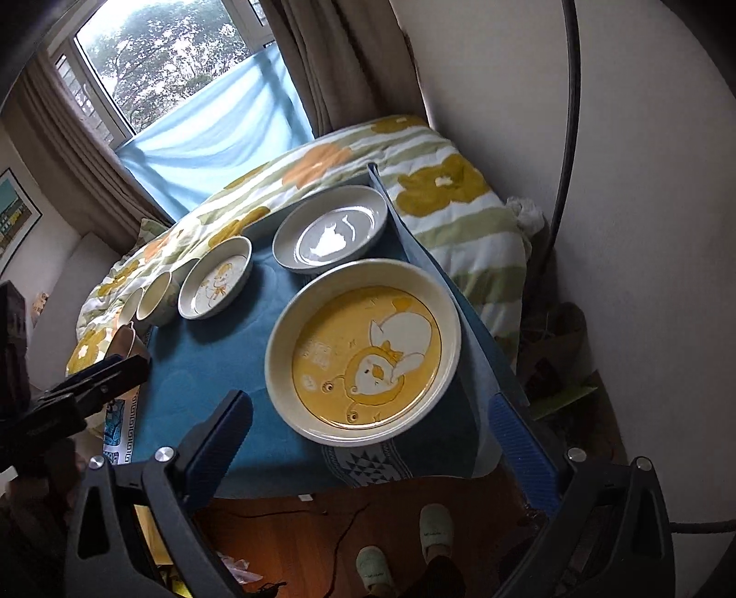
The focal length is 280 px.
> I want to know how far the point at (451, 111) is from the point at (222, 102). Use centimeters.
Approx. 118.8 cm.
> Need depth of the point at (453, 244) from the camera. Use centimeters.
Approx. 57.4 cm.
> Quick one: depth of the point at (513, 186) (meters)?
Approx. 0.750 m.
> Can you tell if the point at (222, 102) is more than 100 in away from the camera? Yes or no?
No.
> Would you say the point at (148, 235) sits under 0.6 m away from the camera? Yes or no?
No.
